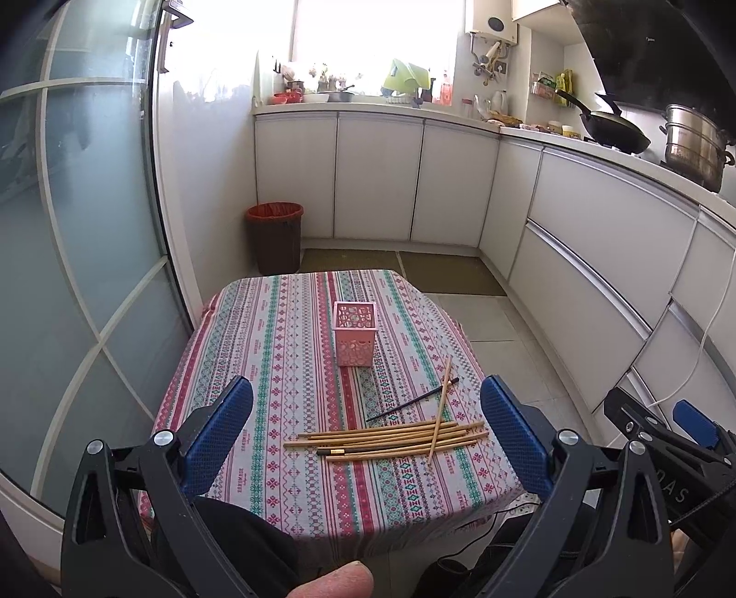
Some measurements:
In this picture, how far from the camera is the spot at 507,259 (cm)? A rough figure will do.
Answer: 120
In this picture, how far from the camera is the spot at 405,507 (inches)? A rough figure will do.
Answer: 12
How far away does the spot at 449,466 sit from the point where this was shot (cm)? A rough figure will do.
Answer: 36
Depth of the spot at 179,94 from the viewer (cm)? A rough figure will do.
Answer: 46
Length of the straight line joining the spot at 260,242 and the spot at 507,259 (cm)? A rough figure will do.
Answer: 112
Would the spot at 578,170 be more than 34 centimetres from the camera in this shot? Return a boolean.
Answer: True
